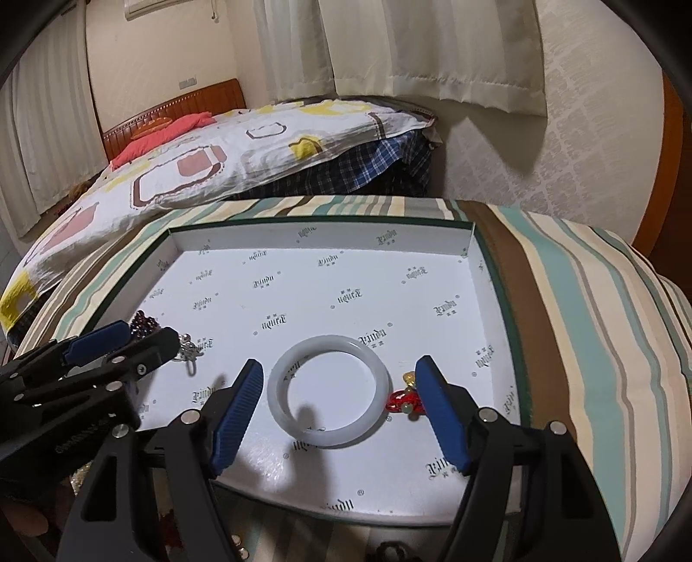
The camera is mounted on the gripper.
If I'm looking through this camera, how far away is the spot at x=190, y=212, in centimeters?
41.1 cm

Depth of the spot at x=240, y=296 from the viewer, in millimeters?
215 mm

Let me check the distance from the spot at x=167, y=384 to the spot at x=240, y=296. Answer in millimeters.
96 mm

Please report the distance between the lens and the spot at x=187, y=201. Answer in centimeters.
48.9 cm

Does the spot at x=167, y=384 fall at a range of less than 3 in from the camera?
no

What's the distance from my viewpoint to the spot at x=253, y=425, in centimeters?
13.7 cm

